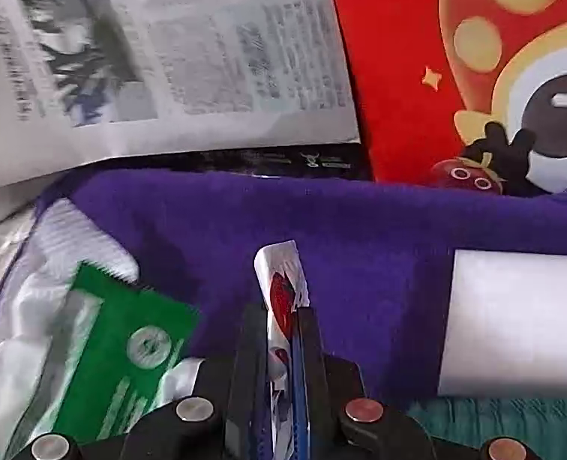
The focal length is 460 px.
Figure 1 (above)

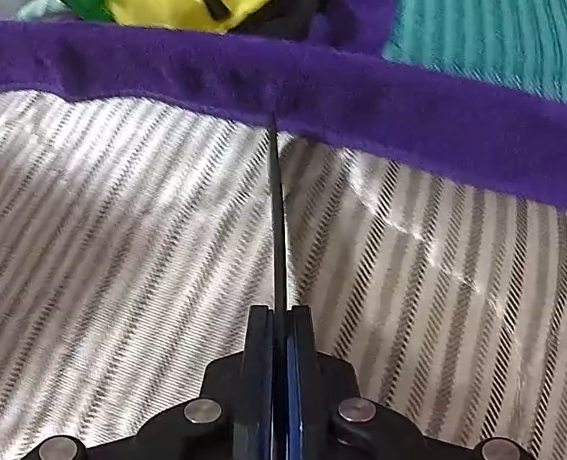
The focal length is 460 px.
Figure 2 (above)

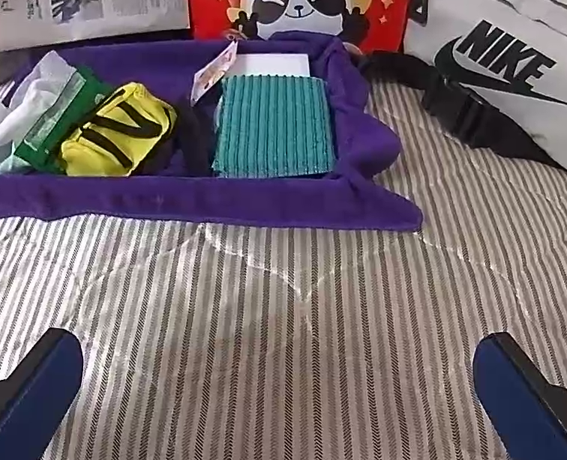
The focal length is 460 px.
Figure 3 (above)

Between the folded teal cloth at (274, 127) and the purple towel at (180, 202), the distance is 0.090 meters.
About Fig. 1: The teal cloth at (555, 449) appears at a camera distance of 0.105 meters.
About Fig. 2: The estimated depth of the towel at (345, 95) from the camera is 0.145 meters.
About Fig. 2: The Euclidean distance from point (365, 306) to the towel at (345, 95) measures 0.067 meters.
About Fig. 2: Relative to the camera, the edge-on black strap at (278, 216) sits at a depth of 0.142 meters.
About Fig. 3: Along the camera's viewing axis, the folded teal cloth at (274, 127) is 0.341 meters out.
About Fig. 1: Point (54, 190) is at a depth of 0.254 meters.
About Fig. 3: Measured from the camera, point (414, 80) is 0.451 meters away.
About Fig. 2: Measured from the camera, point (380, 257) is 0.142 meters away.
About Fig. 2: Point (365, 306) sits 0.135 meters from the camera.
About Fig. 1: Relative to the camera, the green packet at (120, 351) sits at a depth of 0.174 meters.
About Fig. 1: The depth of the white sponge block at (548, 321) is 0.139 meters.
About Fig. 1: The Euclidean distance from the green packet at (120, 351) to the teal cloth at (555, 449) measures 0.159 meters.
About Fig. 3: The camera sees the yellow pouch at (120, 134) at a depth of 0.358 meters.
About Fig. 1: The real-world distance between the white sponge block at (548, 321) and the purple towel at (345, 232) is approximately 0.096 meters.
